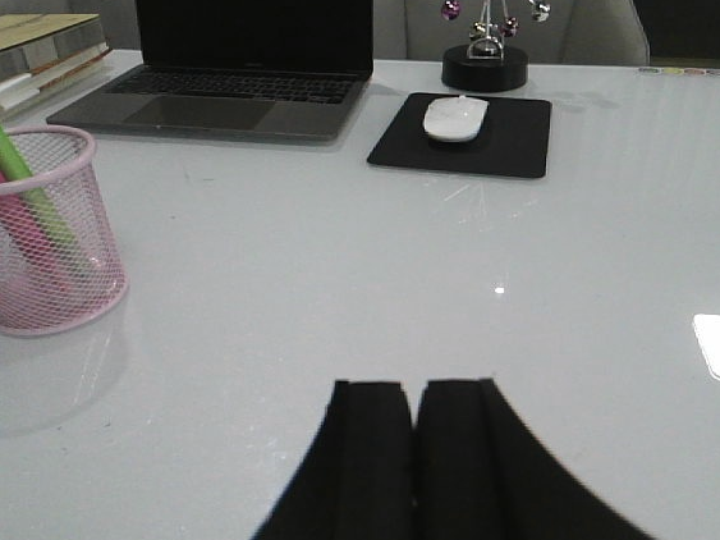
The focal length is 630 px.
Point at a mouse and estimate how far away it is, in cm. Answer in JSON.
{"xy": [454, 118], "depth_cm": 61.8}
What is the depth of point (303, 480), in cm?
8.6
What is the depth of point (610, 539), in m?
0.073
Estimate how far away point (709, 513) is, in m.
0.275
